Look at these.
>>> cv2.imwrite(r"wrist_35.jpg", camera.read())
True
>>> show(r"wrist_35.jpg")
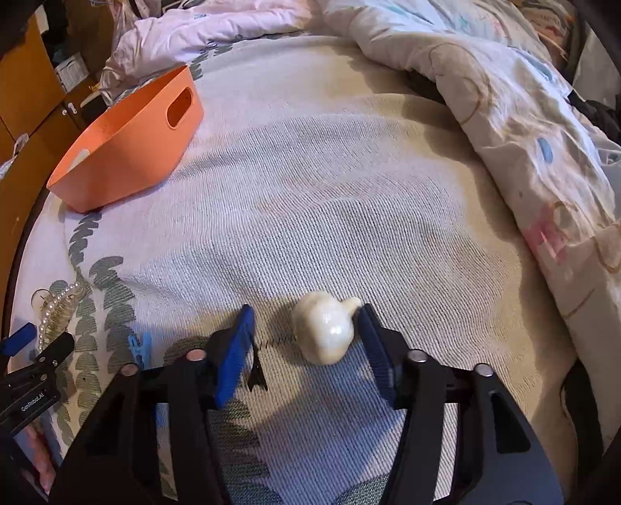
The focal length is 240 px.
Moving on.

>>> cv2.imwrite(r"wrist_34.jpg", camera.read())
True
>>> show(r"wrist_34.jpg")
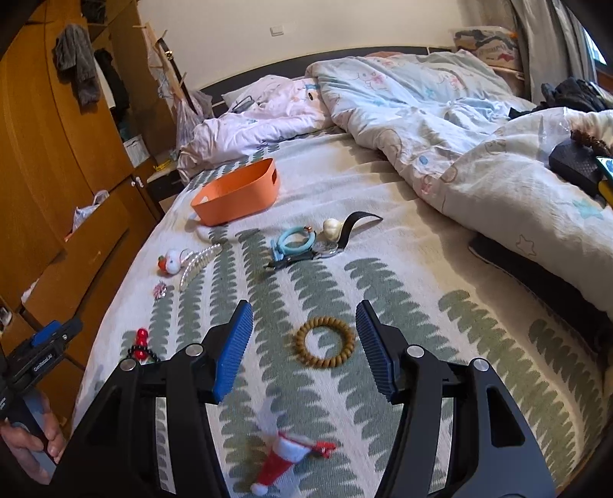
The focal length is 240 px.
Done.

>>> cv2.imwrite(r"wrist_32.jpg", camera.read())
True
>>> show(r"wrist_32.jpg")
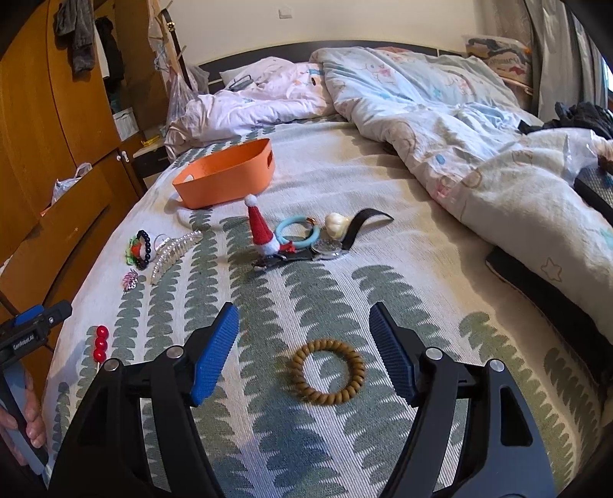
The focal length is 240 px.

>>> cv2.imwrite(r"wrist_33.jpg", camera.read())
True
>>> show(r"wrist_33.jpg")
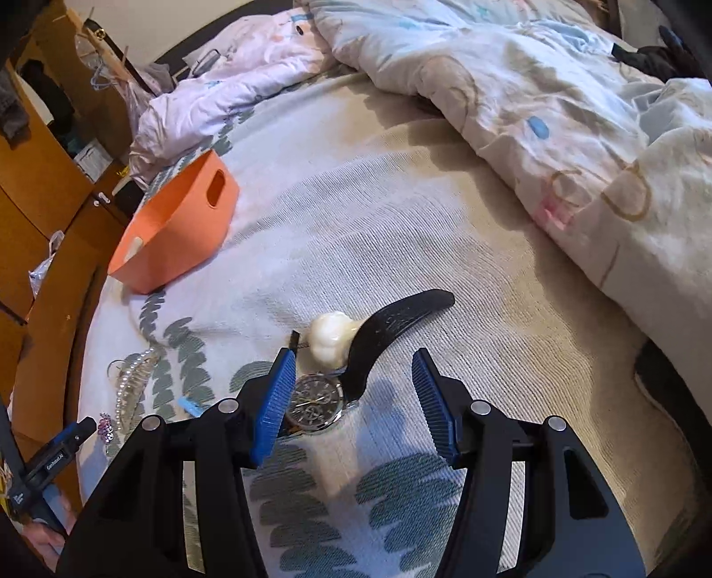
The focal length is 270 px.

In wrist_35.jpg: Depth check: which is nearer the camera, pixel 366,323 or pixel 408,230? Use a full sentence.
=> Of pixel 366,323 and pixel 408,230, nearest the camera position is pixel 366,323.
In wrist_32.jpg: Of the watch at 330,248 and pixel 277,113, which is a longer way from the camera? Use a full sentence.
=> Seen from the camera, of the watch at 330,248 and pixel 277,113 the further one is pixel 277,113.
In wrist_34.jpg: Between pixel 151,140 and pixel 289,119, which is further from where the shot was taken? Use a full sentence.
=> Of pixel 289,119 and pixel 151,140, the one with the larger depth is pixel 151,140.
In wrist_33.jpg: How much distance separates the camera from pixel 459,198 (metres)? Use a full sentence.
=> Along the camera's viewing axis, pixel 459,198 is 0.189 metres out.
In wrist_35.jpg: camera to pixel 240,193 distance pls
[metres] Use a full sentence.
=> In camera coordinates, pixel 240,193 has a depth of 0.160 metres.
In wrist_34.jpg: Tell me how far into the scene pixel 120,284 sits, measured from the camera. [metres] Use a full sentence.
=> The range from the camera to pixel 120,284 is 0.942 metres.
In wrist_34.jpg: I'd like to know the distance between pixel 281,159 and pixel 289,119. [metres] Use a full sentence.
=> The distance separating pixel 281,159 and pixel 289,119 is roughly 0.275 metres.
